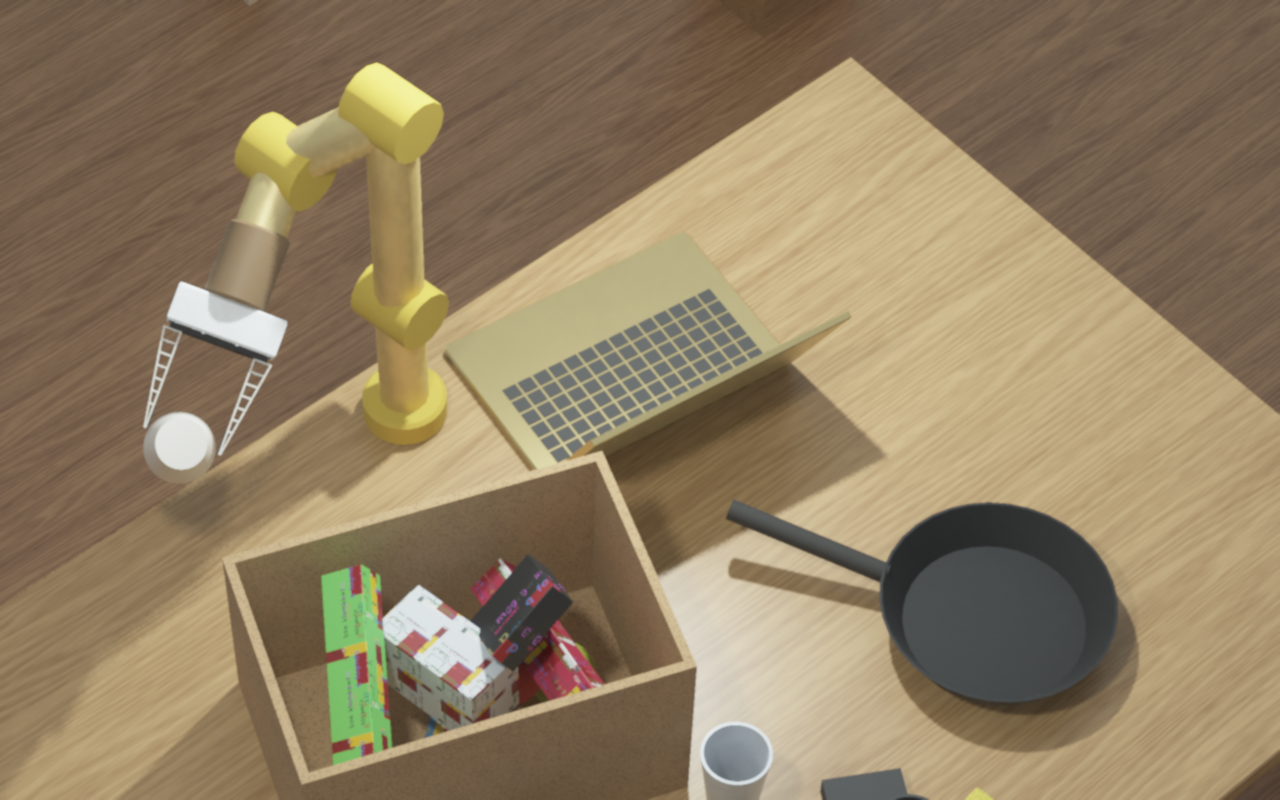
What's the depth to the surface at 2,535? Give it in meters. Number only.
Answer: 4.34
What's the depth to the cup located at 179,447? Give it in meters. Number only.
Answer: 3.13
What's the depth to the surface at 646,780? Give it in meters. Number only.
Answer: 3.22
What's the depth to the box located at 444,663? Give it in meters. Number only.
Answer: 3.14
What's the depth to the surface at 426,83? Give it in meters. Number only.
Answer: 4.83
